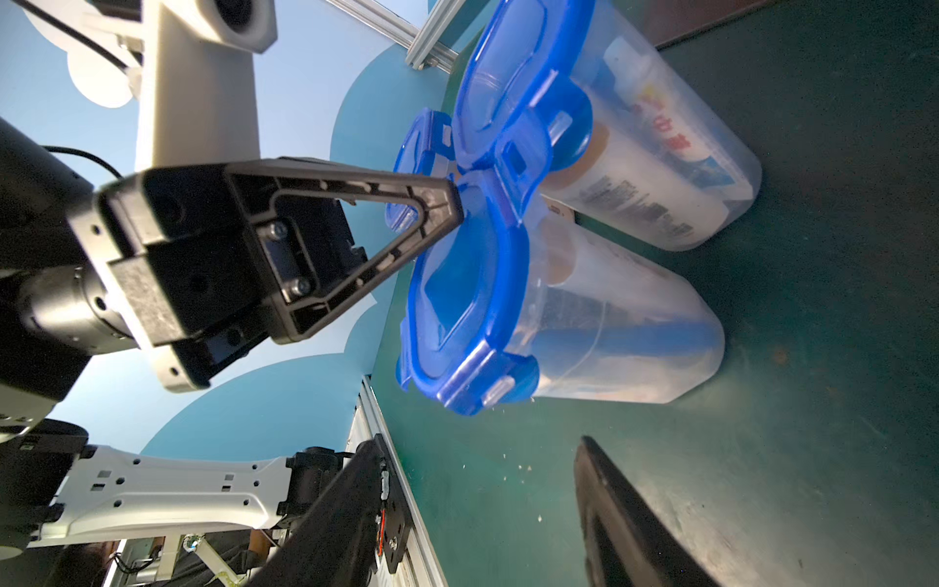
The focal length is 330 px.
Q: in the end effector's frame, how should the end effector translate to align with the lid at column 471, row 272 in centimetres? Roughly is fine. Positive means right and up.
(0, 4)

Please estimate how far the lid at column 471, row 272 lies ahead of the gripper tips along its pointing axis. Give it in centimetres. Roughly is fine.
4

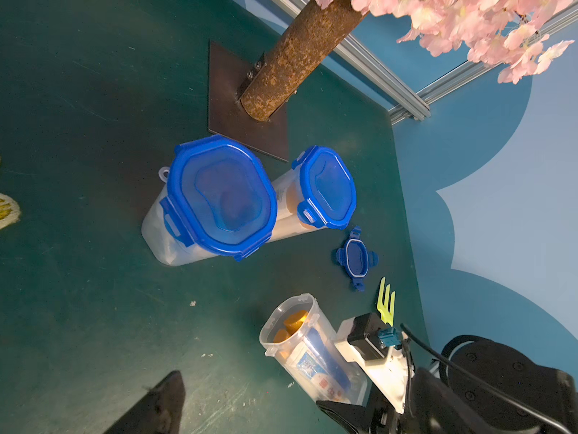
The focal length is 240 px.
Q: in the end effector's frame, how should the end effector translate to align with the blue lid at column 220, row 202 in centimetres? Roughly is fine. Count right and up as positive.
(-6, 3)

Please estimate how far the blue lid at column 220, row 202 lies ahead of the gripper tips along its pointing axis. Give it in centimetres. Roughly is fine.
11

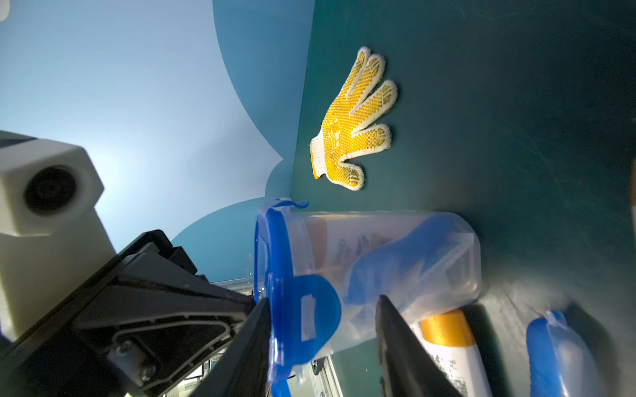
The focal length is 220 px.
Q: in the end effector's frame, how should the end effector translate to align with the white bottle at column 442, row 332 in centimetres? Roughly is fine. Use signs: + is right and up.
(9, -7)

Please estimate how far the white bottle at column 442, row 332 lies ahead of the gripper tips along its pointing axis. Give it in centimetres. Roughly is fine.
3

